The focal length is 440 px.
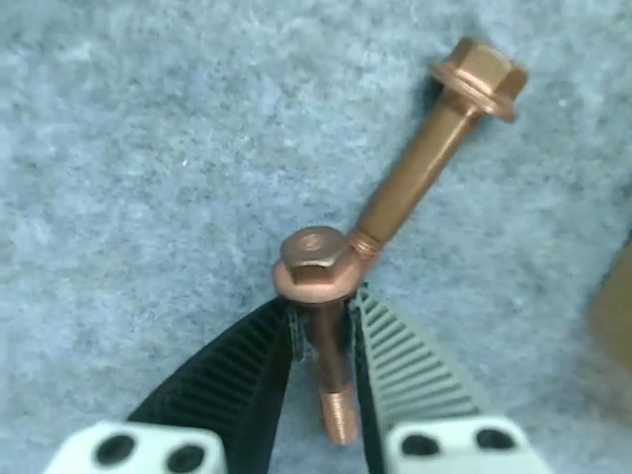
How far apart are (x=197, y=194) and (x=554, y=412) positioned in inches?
5.99

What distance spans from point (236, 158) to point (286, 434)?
113 millimetres

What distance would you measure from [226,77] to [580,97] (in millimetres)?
98

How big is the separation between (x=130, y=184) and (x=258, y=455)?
0.084 m

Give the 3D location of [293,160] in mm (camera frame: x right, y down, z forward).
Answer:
(-7, -22, 130)

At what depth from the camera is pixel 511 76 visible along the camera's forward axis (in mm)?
108

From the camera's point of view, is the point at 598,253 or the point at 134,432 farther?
the point at 598,253

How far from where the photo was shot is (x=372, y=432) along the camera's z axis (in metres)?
0.088

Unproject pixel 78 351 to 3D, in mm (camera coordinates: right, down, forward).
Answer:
(-83, 40, 156)

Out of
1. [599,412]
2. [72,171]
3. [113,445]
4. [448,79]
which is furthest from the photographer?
[599,412]

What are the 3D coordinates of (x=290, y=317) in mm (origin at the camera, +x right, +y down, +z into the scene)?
(-7, 22, 121)

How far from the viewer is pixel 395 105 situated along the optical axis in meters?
0.125

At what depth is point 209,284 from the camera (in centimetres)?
14.6

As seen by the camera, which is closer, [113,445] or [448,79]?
[113,445]

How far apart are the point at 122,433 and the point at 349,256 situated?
0.203ft

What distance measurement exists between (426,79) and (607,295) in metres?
0.093

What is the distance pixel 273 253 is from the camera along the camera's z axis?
0.468 ft

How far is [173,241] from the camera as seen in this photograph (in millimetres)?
140

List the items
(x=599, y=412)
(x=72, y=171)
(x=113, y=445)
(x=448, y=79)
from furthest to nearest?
(x=599, y=412), (x=72, y=171), (x=448, y=79), (x=113, y=445)

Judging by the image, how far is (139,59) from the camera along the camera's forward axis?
0.119 m

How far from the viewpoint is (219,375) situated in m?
0.098

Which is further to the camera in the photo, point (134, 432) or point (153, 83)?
point (153, 83)

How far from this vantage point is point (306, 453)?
0.183m
